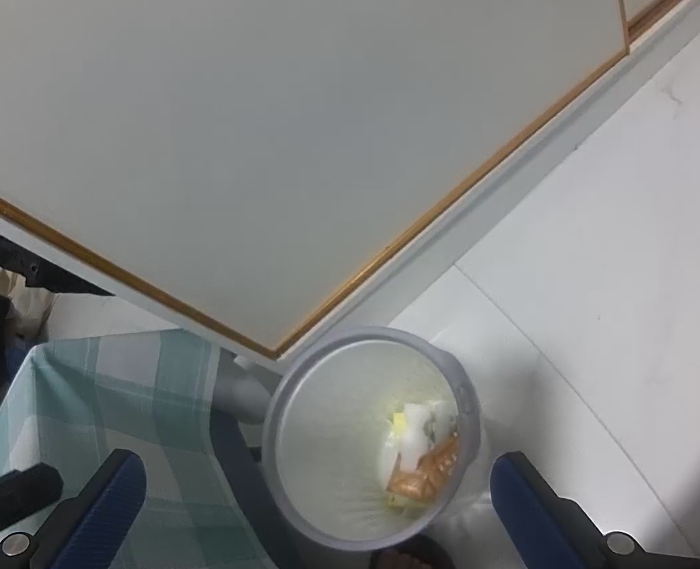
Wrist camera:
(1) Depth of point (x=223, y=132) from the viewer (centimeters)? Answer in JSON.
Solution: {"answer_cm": 33.3}
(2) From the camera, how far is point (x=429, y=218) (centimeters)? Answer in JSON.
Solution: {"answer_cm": 53.4}
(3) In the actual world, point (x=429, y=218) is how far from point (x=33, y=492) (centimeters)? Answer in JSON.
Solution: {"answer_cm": 50.7}
